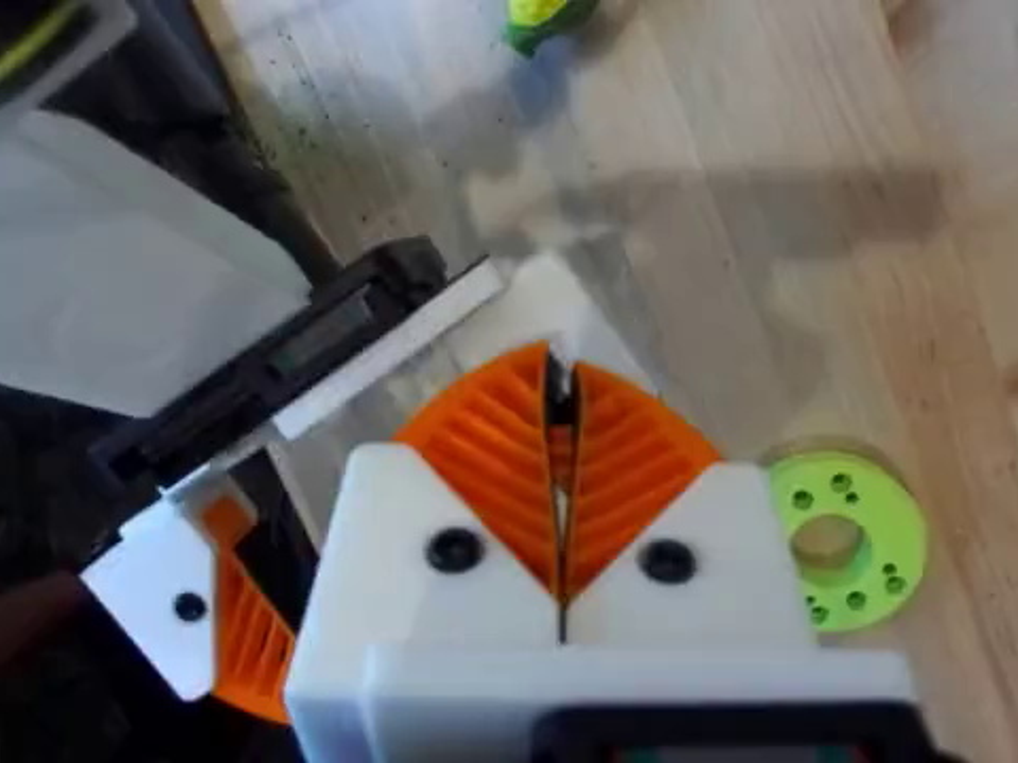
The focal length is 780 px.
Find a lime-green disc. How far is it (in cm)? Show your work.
Pixel: (845, 507)
Edges: (829, 452), (884, 619)
Size in pixels = sqrt((884 - 829)^2 + (619 - 452)^2) = 176 px
Real size ≈ 8.7 cm
Depth = focal length * real size / size in pixels = 780 * 8.7 / 176 = 38.6 cm
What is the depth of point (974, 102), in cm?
33.8
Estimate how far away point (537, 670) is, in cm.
11.1
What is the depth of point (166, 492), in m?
0.225
